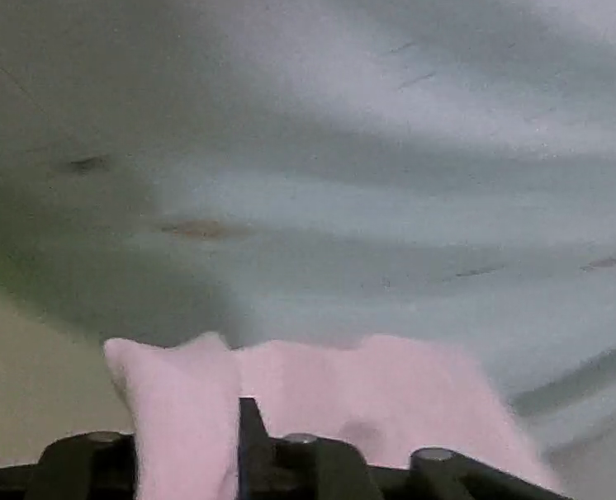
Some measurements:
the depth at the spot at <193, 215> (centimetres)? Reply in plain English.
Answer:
The camera is separated from the spot at <193, 215> by 49.0cm.
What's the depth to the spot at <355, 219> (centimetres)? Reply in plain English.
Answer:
The z-distance from the camera to the spot at <355, 219> is 54.2cm.
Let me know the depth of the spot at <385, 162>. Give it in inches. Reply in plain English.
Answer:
The spot at <385, 162> is at a depth of 19.5in.
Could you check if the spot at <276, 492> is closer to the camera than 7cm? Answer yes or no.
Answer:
No
